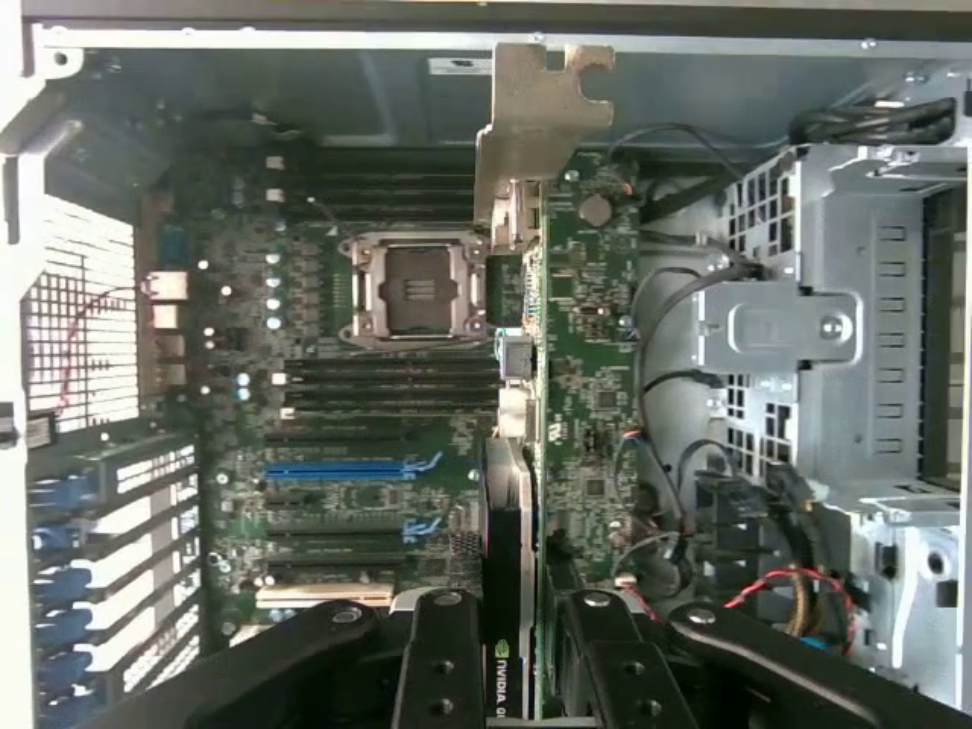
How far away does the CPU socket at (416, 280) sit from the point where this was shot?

Approximately 384 mm.

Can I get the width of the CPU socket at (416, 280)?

About 83 mm across.

